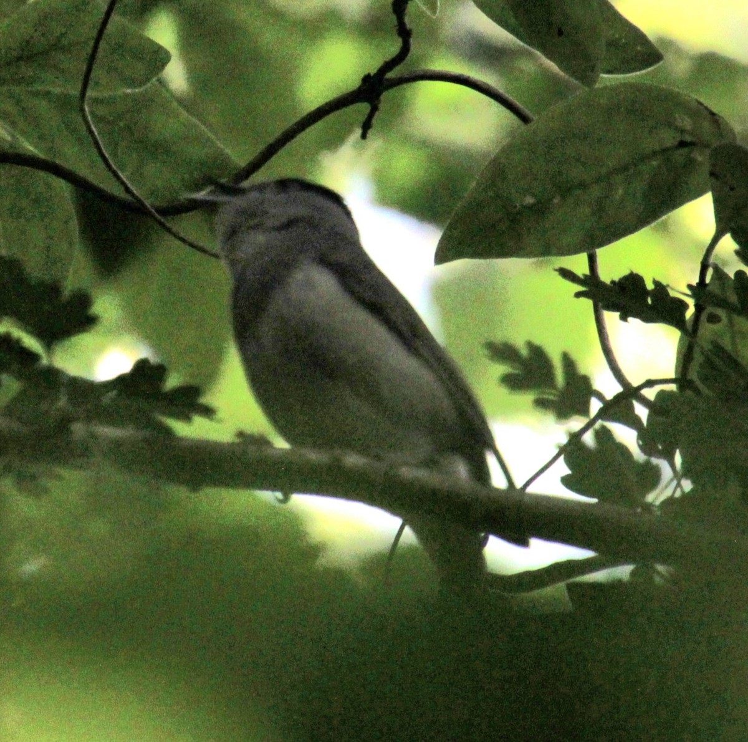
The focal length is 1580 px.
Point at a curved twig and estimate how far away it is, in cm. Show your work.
Pixel: (361, 96)
Edge pixels: (187, 201), (505, 93)
Span in the image = sqrt((505 - 187)**2 + (201 - 93)**2) = 336 px
Physical span ~ 7.4 cm
Depth = focal length * physical span / span in the image = 1580 * 7.4 / 336 = 34.8 cm
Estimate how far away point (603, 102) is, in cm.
31.3
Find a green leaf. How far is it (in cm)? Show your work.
Pixel: (586, 174)
Edge pixels: (438, 246), (717, 116)
Span in the image = sqrt((717 - 438)**2 + (246 - 116)**2) = 308 px
Physical span ~ 6.1 cm
Depth = focal length * physical span / span in the image = 1580 * 6.1 / 308 = 31.3 cm
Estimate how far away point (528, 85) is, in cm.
48.4
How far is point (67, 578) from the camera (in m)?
0.186
